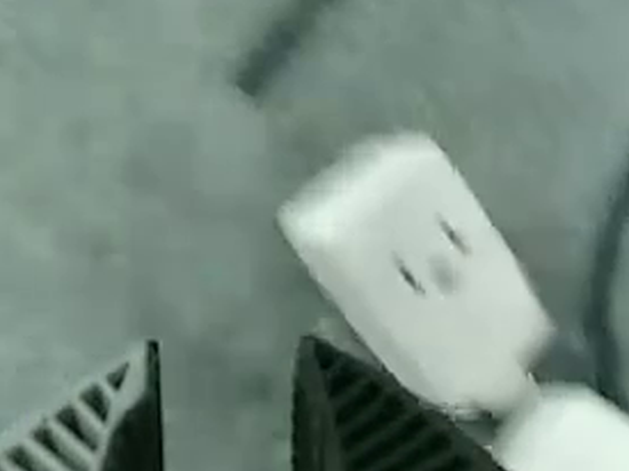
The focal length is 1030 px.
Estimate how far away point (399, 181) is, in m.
0.194
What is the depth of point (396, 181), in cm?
19.4
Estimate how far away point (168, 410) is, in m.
0.202
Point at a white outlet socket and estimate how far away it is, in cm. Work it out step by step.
Pixel: (387, 229)
Edges: (358, 333), (496, 230)
Size in the image = √((496 - 358)² + (333 - 230)²) = 172 px
Real size ≈ 3.3 cm
Depth = focal length · real size / size in the image = 1030 · 3.3 / 172 = 19.8 cm
